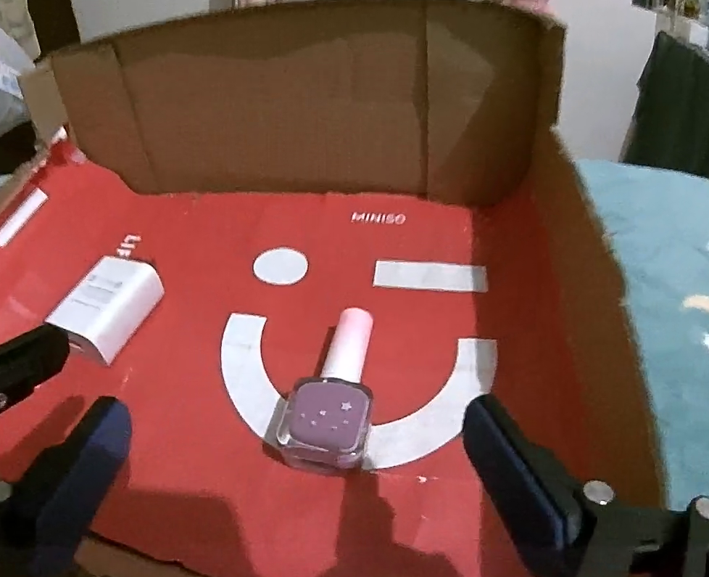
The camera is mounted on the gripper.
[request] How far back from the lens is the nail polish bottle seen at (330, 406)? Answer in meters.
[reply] 0.170
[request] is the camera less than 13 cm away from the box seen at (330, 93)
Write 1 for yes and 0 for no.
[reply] 0
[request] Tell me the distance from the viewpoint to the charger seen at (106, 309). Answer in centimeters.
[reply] 20.2
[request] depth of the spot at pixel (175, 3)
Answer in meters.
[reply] 1.059
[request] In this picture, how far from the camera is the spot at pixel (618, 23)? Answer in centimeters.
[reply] 92.4
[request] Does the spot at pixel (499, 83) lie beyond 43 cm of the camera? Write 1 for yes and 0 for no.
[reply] 0
